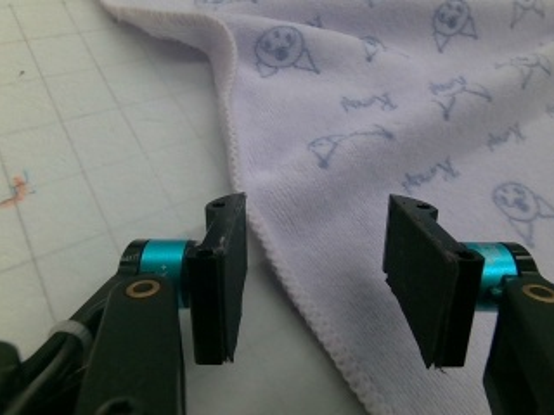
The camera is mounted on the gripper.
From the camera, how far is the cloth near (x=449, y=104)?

Around 0.169 m.

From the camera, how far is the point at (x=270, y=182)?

Around 0.111 m.

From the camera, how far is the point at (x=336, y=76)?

Around 0.166 m.

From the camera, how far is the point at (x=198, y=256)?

Around 0.069 m.

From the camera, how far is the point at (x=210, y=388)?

Around 0.091 m.

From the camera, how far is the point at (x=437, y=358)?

Around 0.071 m.

